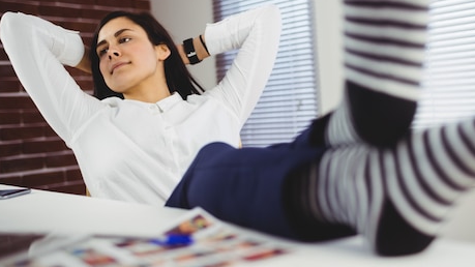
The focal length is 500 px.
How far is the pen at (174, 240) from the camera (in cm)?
69.0
